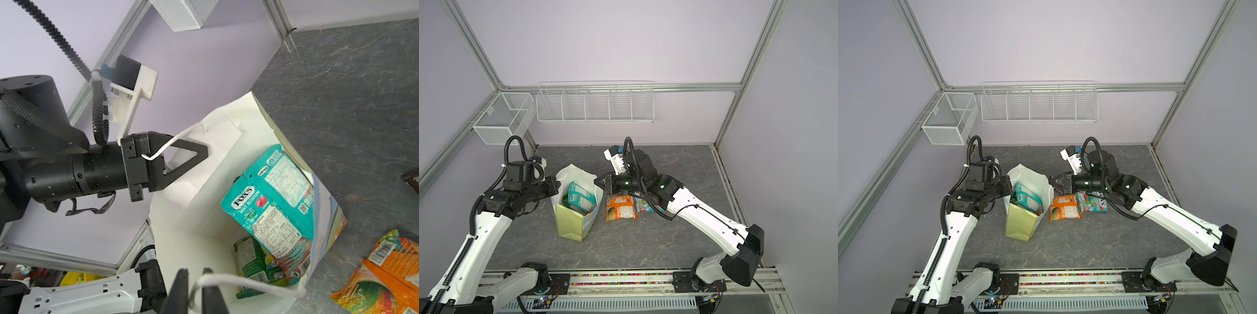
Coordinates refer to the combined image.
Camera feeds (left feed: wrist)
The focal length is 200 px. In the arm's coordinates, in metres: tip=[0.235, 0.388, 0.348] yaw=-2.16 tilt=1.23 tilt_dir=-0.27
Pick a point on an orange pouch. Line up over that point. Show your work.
Orange pouch: at (410, 293)
Where the gripper would land: (343, 313)
Gap right in the image ≈ 0.083 m
Gap up in the image ≈ 0.016 m
Image right, in the arm's axes = (cos(yaw), sin(yaw)) = (cos(-2.16), sin(-2.16)) = (-0.556, -0.831)
Image up, in the arm's axes = (-sin(yaw), cos(yaw)) = (0.831, -0.556)
Move = gap right * image right + gap up * image up = 0.083 * (-0.556, -0.831) + 0.016 * (0.831, -0.556) = (-0.033, -0.078) m
Goal = tip + move = (0.235, 0.388) + (-0.033, -0.078) = (0.202, 0.310) m
Length of the move = sqrt((-0.033)^2 + (-0.078)^2) = 0.085 m
Lined up before the move (within 0.02 m)? 0.085 >= 0.02, so no
